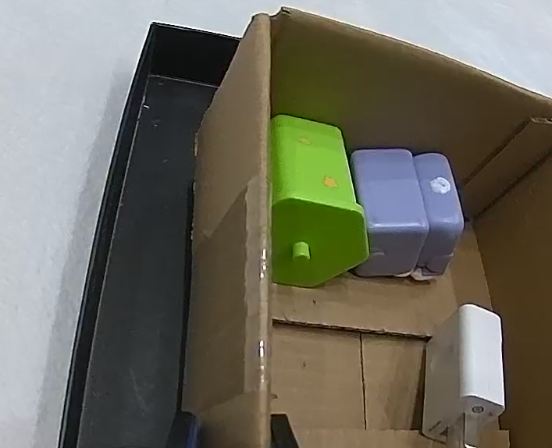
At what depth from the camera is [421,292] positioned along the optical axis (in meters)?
0.266

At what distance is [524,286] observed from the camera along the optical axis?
256 mm

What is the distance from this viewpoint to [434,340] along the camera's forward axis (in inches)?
9.60

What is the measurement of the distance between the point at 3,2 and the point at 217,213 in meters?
0.230

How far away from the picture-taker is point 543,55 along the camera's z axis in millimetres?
448

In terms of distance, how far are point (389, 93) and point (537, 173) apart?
0.088 meters

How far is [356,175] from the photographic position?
0.246 meters

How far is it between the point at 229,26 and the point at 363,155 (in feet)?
0.481

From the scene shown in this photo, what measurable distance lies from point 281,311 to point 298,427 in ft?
0.159

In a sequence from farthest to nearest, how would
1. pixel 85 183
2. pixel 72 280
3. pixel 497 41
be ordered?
pixel 497 41 → pixel 85 183 → pixel 72 280

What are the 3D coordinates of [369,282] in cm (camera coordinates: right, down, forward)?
(4.2, 2.6, 25.9)

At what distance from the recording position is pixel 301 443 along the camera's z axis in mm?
212

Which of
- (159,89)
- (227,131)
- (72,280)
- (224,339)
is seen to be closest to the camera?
(224,339)

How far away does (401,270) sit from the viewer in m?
0.254

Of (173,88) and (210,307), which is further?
(173,88)

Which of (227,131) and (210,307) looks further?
(227,131)

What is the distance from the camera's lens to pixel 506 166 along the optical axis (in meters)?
0.261

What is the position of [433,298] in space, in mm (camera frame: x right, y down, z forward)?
(75, 34, 267)

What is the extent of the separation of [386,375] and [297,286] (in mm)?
55

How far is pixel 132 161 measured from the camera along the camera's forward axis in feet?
0.868

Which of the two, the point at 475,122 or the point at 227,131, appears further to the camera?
the point at 475,122

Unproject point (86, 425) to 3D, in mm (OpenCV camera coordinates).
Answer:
(-71, 75, 200)

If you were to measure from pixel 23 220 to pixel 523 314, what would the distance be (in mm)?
231
